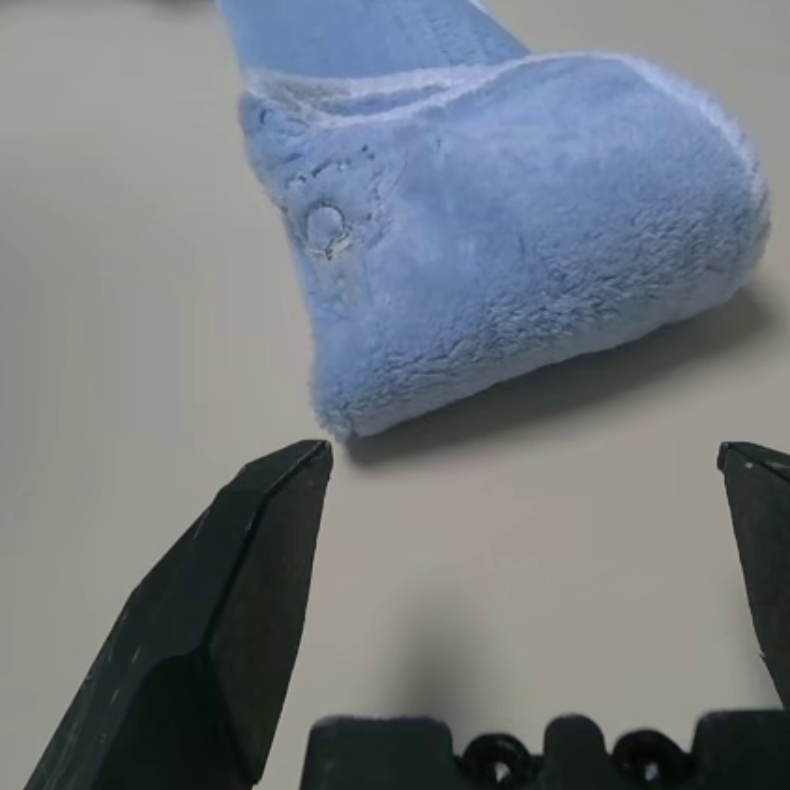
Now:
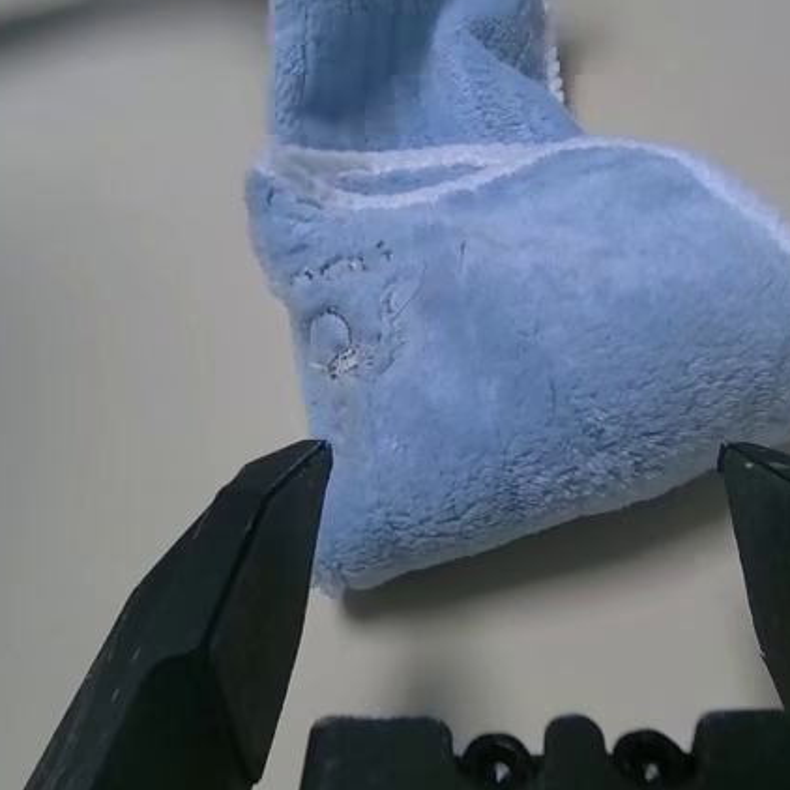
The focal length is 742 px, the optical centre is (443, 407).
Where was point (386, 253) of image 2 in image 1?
[370, 156]
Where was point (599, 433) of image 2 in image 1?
[563, 277]
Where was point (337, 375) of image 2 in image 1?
[333, 256]
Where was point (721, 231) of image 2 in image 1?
[659, 112]
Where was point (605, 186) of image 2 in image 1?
[559, 90]
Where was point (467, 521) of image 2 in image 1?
[454, 357]
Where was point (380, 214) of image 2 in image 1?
[363, 126]
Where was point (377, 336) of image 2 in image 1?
[367, 216]
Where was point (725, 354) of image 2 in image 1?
[665, 207]
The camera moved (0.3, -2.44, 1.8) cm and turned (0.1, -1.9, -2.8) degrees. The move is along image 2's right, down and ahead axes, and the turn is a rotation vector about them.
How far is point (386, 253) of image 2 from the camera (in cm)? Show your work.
Same point in image 1: (370, 156)
Lens distortion: small
Without the rotation = (370, 156) rotated by (-0.1, 1.9, 2.8) degrees = (407, 155)
Parallax in y = 155 - 253 = -98 px
Pixels from centre = 155 - 407 = -252 px
Depth = (focal length * move down - pixels from centre * move ahead) / parallax = (742 * (-2.44) - (-252) * 1.8) / (-98) = (-1810.48 - (-453.6)) / (-98) = -1356.88 / (-98) = 13.8 cm
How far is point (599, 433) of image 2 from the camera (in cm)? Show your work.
Same point in image 1: (563, 277)
Lens distortion: small
Without the rotation = (563, 277) rotated by (-0.1, 1.9, 2.8) degrees = (595, 284)
Parallax in y = 284 - 433 = -149 px
Pixels from centre = 284 - 407 = -123 px
Depth = (focal length * move down - pixels from centre * move ahead) / parallax = (742 * (-2.44) - (-123) * 1.8) / (-149) = (-1810.48 - (-221.4)) / (-149) = -1589.08 / (-149) = 10.7 cm
